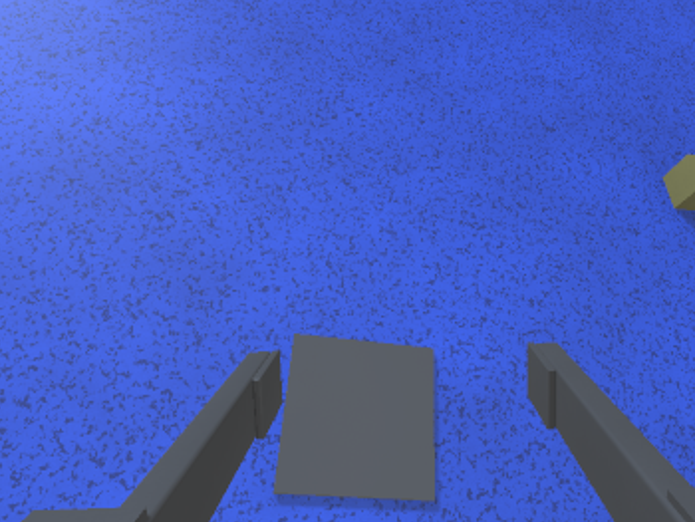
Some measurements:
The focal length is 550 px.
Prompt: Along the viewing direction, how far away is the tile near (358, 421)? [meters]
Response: 0.197 m

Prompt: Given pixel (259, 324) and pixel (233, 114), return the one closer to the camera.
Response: pixel (259, 324)

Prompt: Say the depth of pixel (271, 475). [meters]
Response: 0.187 m

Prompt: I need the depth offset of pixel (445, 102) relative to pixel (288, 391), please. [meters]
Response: 0.082 m

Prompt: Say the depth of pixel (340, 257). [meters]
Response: 0.228 m

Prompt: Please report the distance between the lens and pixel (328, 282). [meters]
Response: 0.222 m

